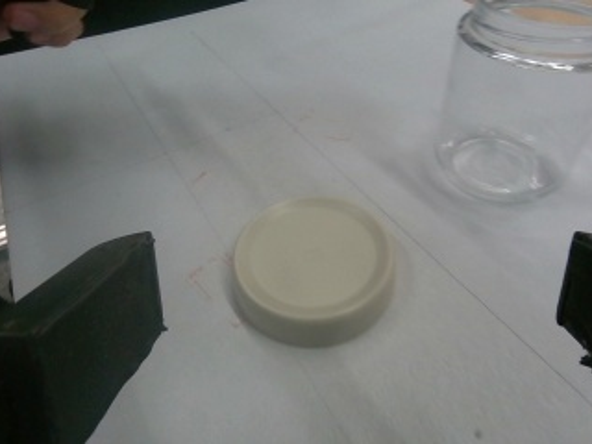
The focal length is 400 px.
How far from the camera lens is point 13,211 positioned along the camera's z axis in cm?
27.0

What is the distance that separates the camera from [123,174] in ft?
0.949

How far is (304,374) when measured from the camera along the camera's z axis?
18.1 centimetres

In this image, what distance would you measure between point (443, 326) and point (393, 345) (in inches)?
1.05

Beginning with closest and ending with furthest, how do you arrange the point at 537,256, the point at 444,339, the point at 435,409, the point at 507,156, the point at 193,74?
the point at 435,409, the point at 444,339, the point at 537,256, the point at 507,156, the point at 193,74

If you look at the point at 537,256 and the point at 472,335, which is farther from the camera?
the point at 537,256

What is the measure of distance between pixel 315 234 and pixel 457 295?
8.0 centimetres

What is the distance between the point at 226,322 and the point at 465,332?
0.116 m

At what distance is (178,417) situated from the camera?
174 millimetres

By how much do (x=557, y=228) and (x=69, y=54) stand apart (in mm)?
468

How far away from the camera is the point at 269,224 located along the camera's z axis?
22.2 cm

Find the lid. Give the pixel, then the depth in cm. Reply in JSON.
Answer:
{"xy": [315, 269], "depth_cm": 20.2}

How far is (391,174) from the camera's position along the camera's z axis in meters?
0.269

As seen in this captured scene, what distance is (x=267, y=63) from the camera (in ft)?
1.284

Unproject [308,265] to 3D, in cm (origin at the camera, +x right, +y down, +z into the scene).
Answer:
(0.6, 2.2, 20.3)

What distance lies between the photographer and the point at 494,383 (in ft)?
0.556

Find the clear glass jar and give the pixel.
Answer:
(530,98)

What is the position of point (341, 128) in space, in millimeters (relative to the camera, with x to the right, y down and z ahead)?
(36, -72, 309)
